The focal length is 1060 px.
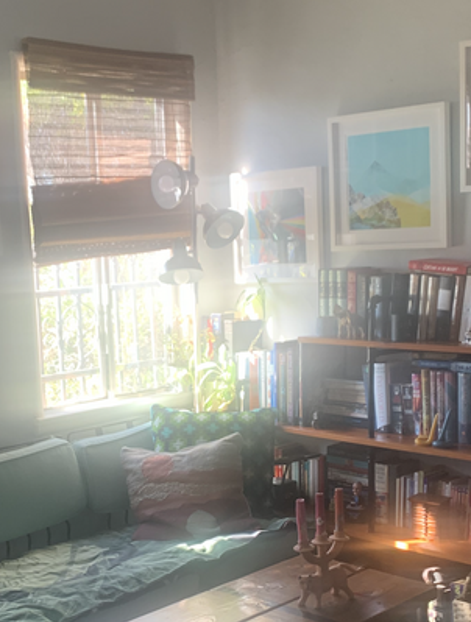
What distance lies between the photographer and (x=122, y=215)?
4.67 meters

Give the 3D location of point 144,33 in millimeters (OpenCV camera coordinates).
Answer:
(-409, -1217, 4826)

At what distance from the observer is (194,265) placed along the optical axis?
4625 millimetres

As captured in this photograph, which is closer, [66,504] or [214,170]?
[66,504]

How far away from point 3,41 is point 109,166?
70 cm

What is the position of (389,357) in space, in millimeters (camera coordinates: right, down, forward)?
(651, 204, 4570)

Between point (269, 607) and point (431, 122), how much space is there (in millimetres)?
2132

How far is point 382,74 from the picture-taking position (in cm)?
457

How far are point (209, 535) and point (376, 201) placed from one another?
158 cm

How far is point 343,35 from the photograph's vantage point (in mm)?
4686

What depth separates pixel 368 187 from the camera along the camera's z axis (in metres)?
4.62

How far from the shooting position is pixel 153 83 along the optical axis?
15.9 ft

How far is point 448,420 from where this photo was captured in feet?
13.6

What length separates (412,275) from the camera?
14.1 feet

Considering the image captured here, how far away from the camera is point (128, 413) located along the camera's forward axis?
15.6 feet

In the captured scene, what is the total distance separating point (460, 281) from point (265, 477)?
1.15 metres

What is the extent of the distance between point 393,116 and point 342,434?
1.32 m

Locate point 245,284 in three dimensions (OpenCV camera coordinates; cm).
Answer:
(5, -12, 518)

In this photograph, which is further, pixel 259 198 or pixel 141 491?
pixel 259 198

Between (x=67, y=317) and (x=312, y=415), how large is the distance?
1154 mm

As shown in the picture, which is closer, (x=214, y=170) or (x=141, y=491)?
(x=141, y=491)
